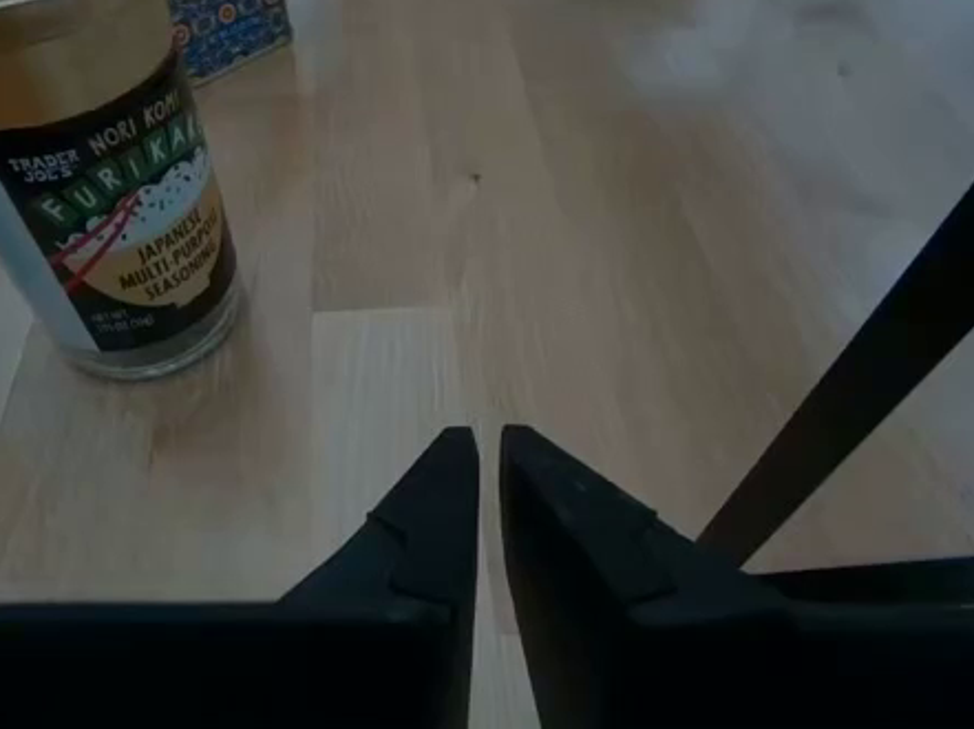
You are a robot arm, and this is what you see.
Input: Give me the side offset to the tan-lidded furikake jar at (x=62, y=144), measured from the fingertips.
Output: left: 8.6cm
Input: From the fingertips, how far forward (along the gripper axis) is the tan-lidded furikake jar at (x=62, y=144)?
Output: 6.1cm
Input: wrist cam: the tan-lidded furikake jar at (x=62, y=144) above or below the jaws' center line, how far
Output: up: 4.0cm
